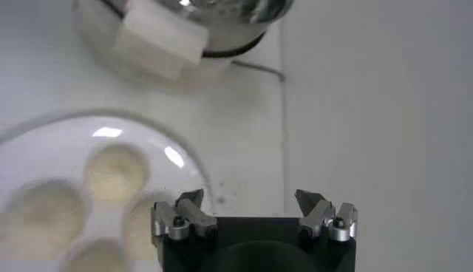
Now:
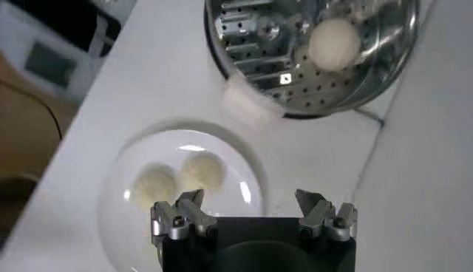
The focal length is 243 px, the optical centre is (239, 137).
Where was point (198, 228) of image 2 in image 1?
on the gripper
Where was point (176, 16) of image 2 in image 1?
out of view
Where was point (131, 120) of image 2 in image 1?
out of view
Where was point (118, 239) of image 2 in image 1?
out of view
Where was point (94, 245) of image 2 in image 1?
out of view
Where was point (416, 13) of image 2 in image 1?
out of view
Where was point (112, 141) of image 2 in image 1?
out of view
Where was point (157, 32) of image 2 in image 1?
out of view
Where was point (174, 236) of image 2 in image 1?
on the gripper
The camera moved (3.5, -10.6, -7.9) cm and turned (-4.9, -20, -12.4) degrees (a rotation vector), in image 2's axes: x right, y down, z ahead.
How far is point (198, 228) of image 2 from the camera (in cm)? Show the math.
In image 1: it moves with the camera, so can't triangulate
Estimated depth ≈ 14.5 cm
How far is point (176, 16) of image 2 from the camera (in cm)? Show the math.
In image 1: out of view, so can't triangulate
Estimated depth ≈ 49.4 cm
